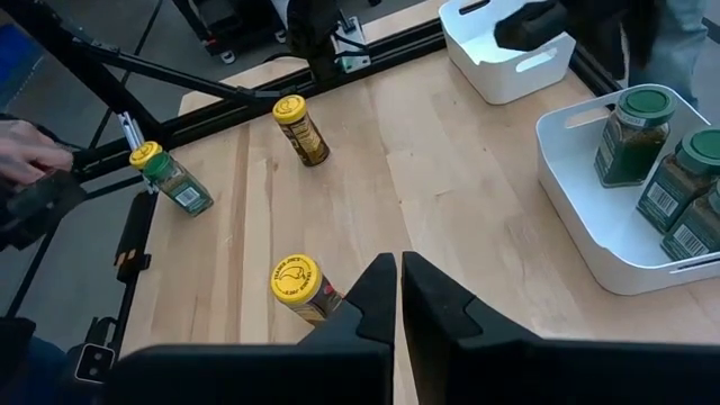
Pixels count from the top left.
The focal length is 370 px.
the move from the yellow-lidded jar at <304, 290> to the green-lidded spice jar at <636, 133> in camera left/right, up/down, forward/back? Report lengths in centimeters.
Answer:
Right by 31.7 cm, then up by 14.9 cm, then forward by 0.8 cm.
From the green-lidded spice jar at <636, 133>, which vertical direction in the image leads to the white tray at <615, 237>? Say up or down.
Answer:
Down.
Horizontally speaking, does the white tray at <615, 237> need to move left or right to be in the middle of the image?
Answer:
Left.
